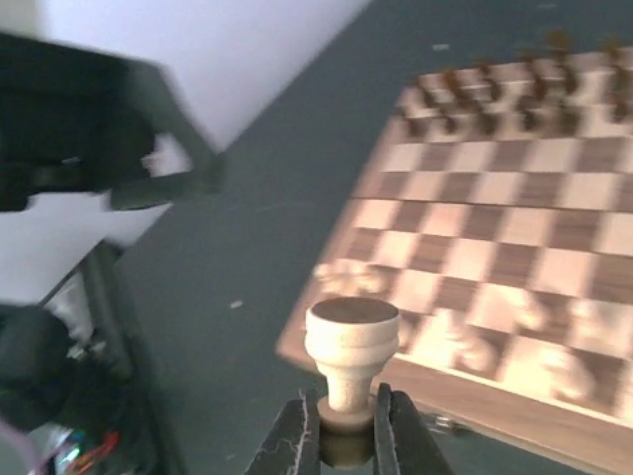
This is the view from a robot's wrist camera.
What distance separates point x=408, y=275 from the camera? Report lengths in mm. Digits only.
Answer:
368
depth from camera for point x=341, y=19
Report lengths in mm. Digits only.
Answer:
767
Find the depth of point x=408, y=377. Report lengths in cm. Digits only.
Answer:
32.4
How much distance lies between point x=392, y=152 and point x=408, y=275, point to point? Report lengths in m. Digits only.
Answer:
0.131
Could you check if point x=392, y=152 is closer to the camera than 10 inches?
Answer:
no
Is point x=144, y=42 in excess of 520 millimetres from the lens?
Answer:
yes
